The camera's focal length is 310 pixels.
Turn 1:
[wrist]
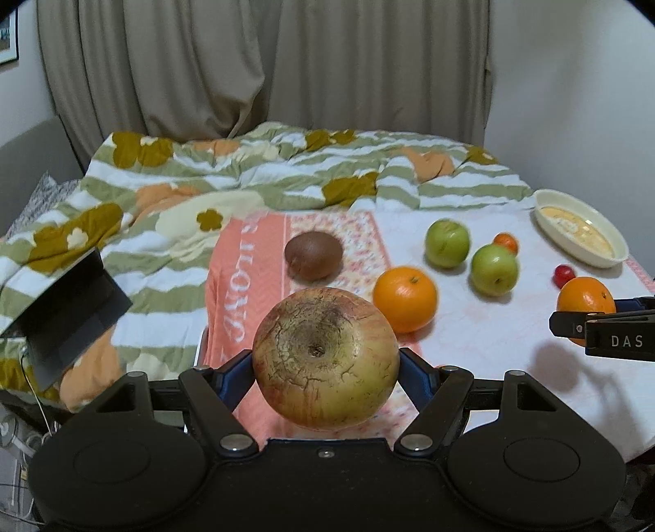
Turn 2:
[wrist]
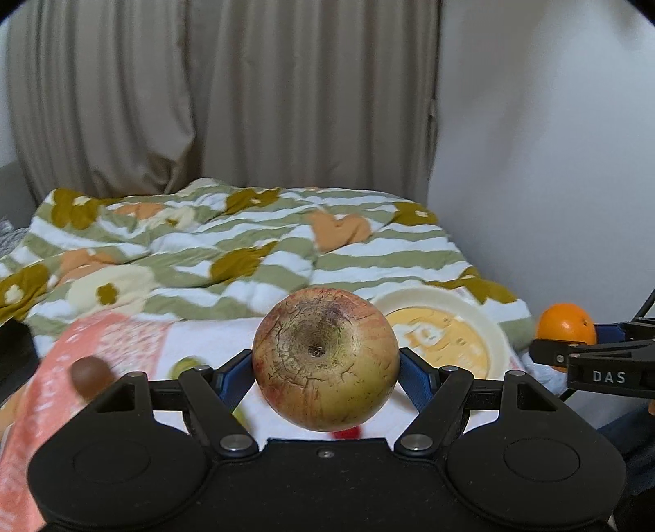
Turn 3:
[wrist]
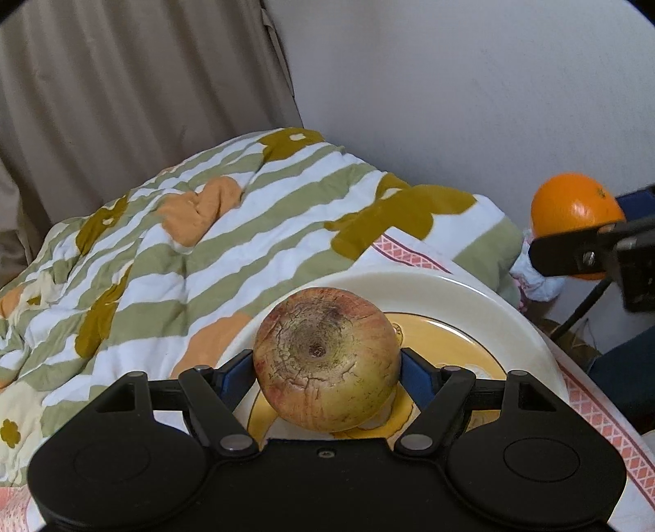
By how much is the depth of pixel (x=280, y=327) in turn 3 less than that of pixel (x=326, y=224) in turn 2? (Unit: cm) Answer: 81.7 centimetres
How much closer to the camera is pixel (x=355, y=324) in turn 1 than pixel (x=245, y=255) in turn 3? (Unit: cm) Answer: 43.5 centimetres
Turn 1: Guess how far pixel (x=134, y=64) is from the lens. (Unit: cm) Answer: 85.2 centimetres
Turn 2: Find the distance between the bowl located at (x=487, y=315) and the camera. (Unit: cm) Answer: 38.5 centimetres
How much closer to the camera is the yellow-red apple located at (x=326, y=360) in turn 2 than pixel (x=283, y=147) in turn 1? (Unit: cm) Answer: 91.5 centimetres
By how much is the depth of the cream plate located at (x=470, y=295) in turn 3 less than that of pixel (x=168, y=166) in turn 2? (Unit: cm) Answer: 98.9 centimetres
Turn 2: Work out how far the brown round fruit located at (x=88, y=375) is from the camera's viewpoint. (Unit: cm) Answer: 26.5 centimetres
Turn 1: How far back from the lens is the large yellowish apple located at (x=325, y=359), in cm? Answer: 12.0 centimetres
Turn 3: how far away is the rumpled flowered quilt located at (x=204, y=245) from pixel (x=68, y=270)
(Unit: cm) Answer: 49.6 centimetres
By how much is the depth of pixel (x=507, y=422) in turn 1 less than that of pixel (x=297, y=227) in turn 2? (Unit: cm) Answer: 84.4 centimetres
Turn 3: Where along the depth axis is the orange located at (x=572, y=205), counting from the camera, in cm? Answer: 9.6 centimetres
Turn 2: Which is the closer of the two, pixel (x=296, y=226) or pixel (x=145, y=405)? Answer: Pixel (x=145, y=405)
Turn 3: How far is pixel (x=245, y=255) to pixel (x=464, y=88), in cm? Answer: 56.7 centimetres
